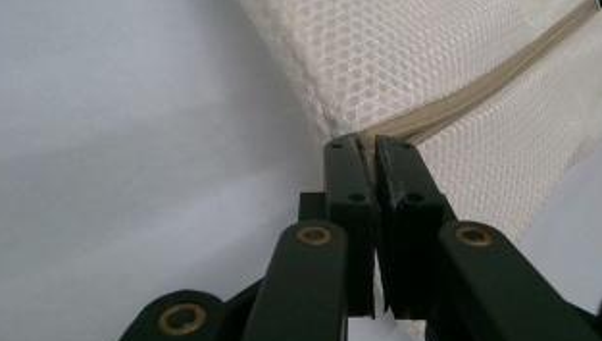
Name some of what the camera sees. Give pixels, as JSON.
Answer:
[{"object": "zipper", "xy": [495, 79]}]

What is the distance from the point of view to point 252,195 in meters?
0.151

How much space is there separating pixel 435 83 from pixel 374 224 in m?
0.110

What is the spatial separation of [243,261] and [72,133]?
0.066 meters

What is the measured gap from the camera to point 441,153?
16.4 centimetres

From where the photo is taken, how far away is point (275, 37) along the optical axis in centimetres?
14.5

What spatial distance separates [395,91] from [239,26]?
66 mm

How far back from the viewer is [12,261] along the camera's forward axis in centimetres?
11.5

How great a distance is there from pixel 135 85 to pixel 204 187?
0.132 ft

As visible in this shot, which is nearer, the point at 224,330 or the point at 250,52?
the point at 224,330

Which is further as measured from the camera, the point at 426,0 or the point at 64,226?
the point at 426,0

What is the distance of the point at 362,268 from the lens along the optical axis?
82mm

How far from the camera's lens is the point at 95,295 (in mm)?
122

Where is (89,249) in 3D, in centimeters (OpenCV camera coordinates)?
(-6.1, 2.3, 12.4)

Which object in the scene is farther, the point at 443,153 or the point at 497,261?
the point at 443,153

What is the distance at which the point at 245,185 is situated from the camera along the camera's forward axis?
15.1 cm

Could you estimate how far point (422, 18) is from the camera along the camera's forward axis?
0.598 feet

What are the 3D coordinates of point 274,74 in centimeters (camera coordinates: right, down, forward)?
(-1.0, -3.8, 16.7)
